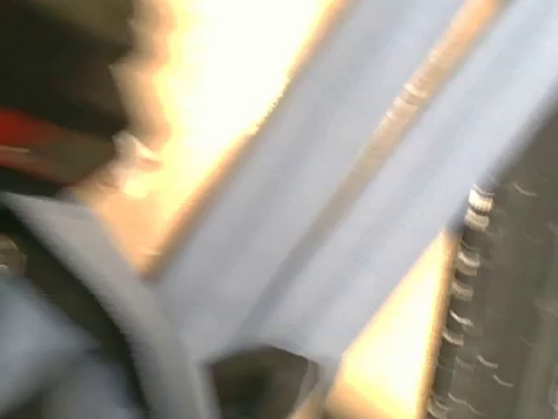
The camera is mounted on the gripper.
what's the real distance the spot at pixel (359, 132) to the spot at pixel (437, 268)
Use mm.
It comes to 69 millimeters.
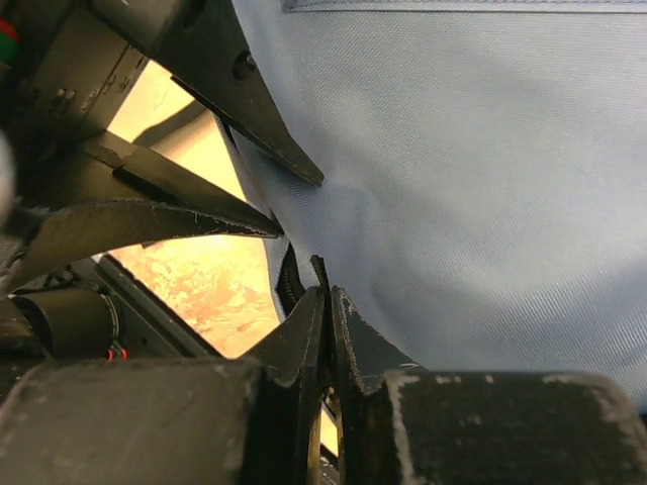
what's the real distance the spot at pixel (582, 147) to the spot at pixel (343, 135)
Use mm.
It comes to 101 millimeters.
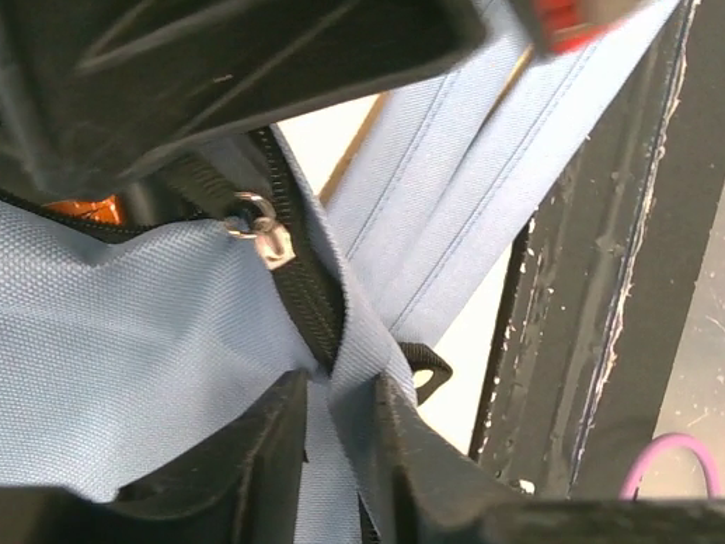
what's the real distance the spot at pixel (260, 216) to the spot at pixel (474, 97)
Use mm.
It comes to 141 millimeters.
